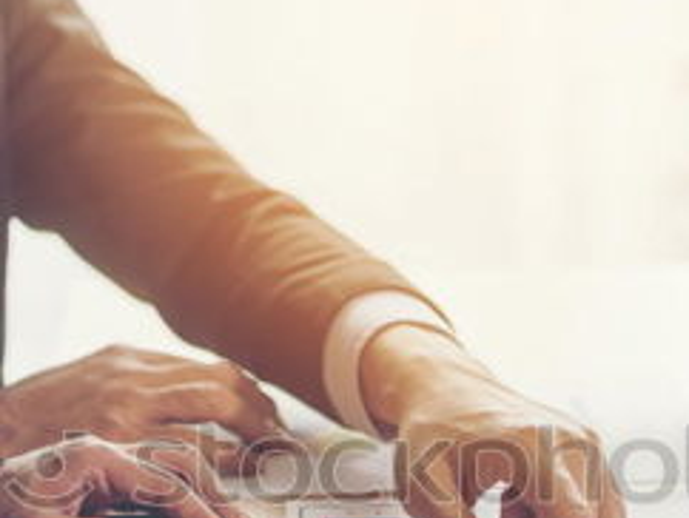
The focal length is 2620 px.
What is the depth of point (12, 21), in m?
1.763
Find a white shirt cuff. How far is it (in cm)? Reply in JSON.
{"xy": [357, 340], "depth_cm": 153.8}
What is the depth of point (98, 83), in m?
1.767
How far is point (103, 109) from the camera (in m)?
1.760
